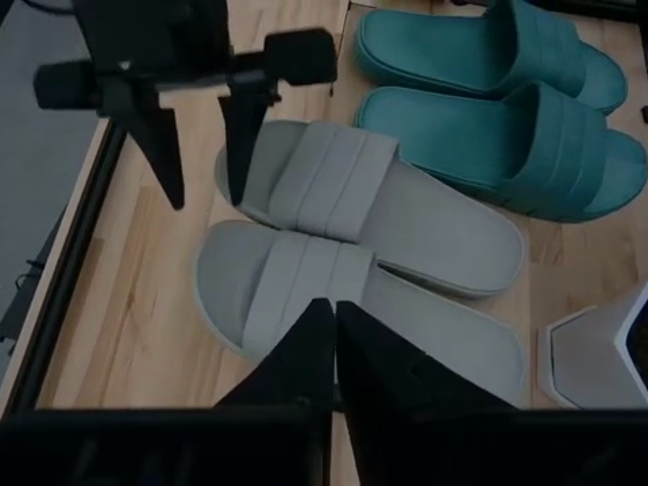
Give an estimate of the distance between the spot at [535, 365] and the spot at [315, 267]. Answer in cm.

33.5 cm.

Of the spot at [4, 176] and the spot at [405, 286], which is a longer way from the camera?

The spot at [4, 176].

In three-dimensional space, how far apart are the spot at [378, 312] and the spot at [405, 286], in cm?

3.4 cm.

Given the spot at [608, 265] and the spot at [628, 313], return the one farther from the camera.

The spot at [608, 265].

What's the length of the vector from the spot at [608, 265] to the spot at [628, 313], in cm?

19.8 cm.

